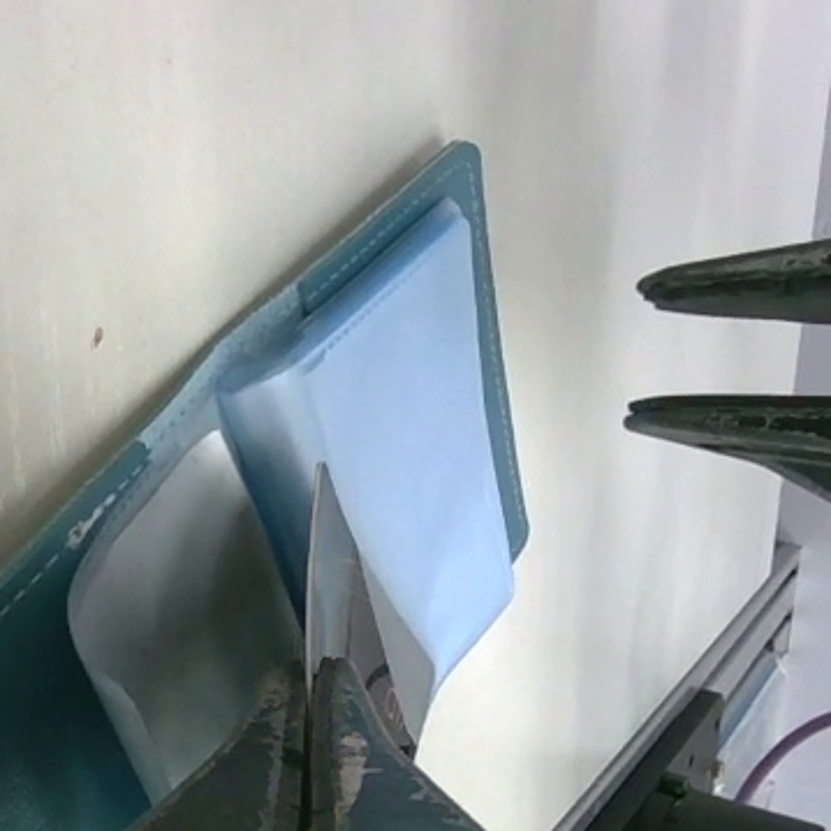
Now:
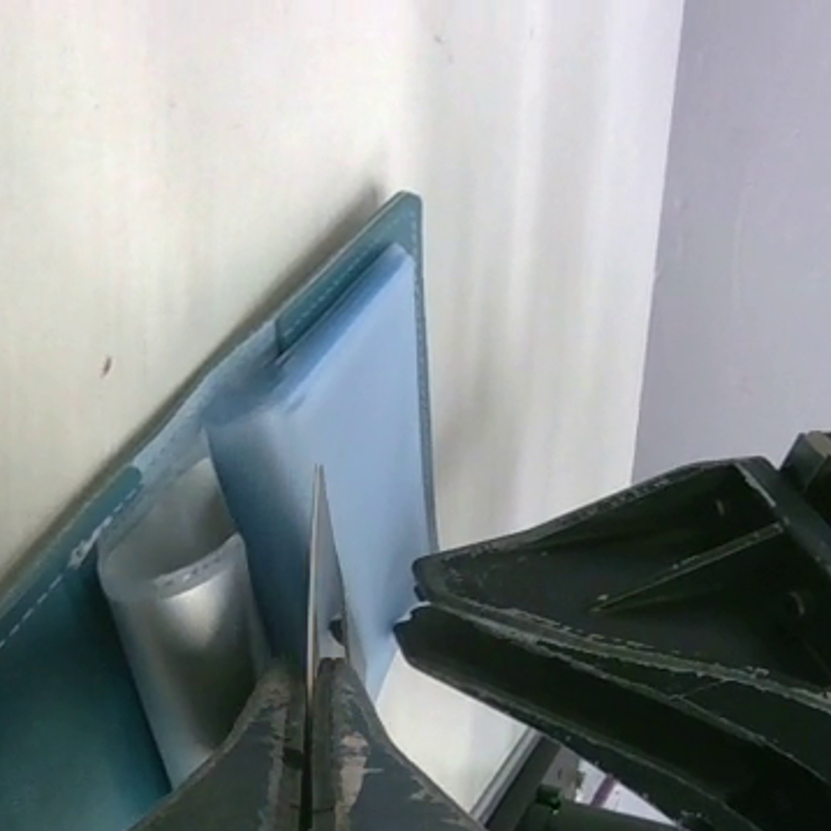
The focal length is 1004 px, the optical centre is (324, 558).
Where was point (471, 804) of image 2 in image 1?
[577, 793]
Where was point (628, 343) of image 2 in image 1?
hidden
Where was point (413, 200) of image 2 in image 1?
[468, 149]
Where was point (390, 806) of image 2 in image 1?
on the gripper
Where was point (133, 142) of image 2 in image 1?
[117, 101]
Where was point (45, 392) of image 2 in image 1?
[25, 366]
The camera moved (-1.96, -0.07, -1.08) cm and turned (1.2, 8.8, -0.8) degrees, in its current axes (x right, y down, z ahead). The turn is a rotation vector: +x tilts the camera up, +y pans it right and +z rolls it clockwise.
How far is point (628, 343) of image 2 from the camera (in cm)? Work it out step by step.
In image 1: hidden, so can't triangulate
Depth by eye ≈ 49.5 cm
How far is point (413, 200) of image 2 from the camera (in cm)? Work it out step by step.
In image 1: (468, 149)
Lens distortion: small
Without the rotation = (468, 149) rotated by (-1.2, -8.8, 0.8) degrees = (318, 178)
Parallax in x = 318 - 413 = -95 px
Pixels from centre = 318 - 324 = -6 px
Depth = (focal length * move right - pixels from centre * move ahead) / parallax = (1004 * (-1.96) - (-6) * (-1.08)) / (-95) = (-1967.84 - 6.48) / (-95) = -1974.32 / (-95) = 20.8 cm
